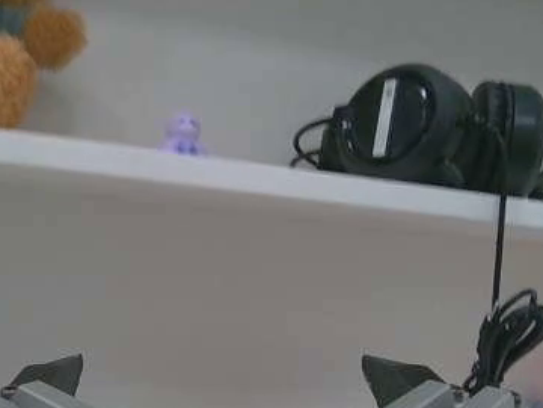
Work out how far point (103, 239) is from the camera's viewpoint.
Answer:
About 561 mm from the camera.
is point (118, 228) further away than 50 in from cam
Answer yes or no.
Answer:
no
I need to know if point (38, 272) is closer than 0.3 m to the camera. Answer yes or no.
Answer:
no
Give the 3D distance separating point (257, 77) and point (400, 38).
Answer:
My estimate is 174 mm.
